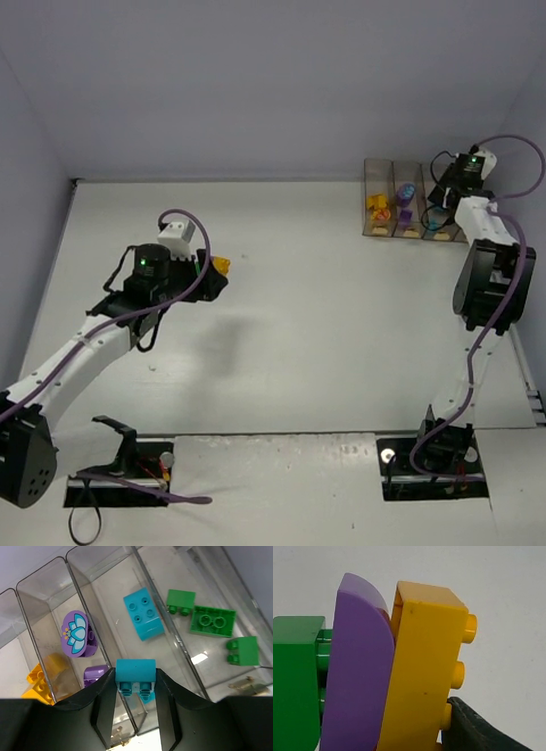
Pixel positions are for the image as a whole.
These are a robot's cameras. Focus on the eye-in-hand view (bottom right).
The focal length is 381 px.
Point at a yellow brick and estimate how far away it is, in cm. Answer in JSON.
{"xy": [420, 681], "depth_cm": 11.4}
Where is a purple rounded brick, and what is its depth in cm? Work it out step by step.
Pixel: (356, 681)
Edges: (327, 671), (389, 678)
Span in the image = √((389 - 327)² + (678 - 671)²) = 62 px
True span ≈ 1.8 cm
Depth = focal length × true span / span in the image = 381 × 1.8 / 62 = 11.1 cm
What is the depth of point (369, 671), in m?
0.11
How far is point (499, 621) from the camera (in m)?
0.36
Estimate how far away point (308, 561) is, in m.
0.30
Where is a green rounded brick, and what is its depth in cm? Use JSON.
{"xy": [288, 691], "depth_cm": 11.6}
